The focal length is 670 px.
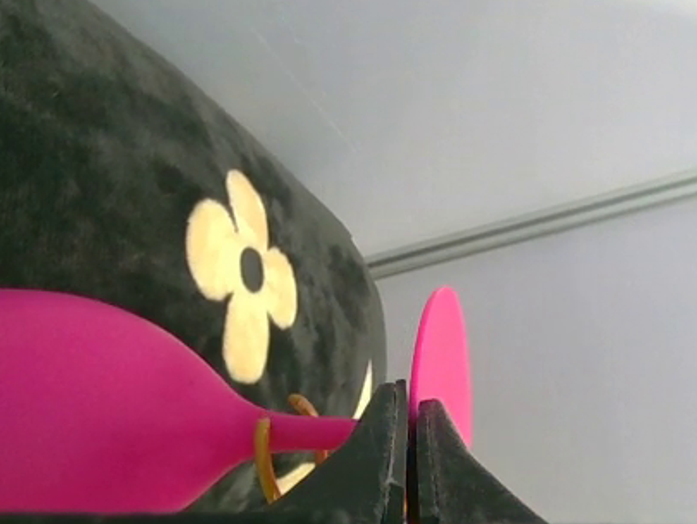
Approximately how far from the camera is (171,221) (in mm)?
318

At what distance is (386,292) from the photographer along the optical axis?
992mm

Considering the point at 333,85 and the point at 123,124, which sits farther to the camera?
the point at 333,85

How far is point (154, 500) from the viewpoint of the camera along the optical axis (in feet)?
0.547

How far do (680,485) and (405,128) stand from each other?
21.47 inches

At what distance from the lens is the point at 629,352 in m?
0.839

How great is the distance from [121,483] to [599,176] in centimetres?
78.2

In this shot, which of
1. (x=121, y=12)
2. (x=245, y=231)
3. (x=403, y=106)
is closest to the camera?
(x=245, y=231)

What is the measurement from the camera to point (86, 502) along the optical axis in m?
0.162

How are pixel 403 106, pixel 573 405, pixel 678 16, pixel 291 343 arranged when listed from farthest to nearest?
pixel 573 405 > pixel 403 106 > pixel 678 16 > pixel 291 343

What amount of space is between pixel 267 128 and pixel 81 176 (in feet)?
1.234

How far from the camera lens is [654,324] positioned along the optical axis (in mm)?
836

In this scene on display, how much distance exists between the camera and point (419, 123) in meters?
0.667

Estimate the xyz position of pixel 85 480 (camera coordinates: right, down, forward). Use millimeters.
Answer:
(-62, 52, 162)

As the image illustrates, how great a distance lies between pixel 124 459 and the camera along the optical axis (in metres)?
0.164

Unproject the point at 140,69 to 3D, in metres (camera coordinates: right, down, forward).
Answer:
(-0.101, -0.093, 0.350)

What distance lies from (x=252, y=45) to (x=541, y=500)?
0.643 metres

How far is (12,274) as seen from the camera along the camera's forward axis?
250mm

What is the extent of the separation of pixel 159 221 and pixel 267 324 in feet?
0.307

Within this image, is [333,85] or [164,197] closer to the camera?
[164,197]

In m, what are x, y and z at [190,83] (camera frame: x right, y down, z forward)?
(-0.092, -0.104, 0.417)

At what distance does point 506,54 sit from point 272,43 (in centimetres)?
19.8

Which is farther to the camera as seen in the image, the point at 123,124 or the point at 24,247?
the point at 123,124
